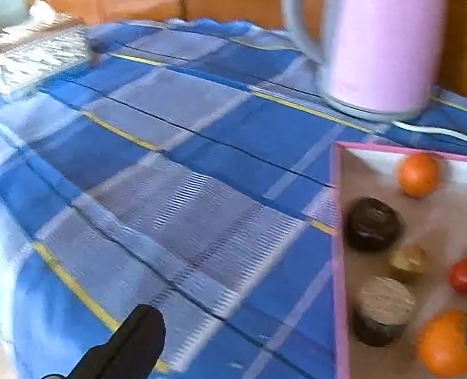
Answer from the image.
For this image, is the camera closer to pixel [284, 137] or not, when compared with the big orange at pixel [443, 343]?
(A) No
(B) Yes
(A)
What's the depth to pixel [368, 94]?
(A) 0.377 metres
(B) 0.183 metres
(A)
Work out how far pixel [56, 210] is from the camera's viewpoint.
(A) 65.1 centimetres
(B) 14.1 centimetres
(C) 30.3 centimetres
(C)
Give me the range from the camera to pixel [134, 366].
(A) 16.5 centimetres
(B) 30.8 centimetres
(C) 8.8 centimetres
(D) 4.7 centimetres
(C)
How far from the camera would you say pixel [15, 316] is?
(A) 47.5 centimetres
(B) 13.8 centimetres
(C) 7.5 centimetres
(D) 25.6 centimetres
(D)
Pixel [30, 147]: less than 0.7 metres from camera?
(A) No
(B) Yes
(B)
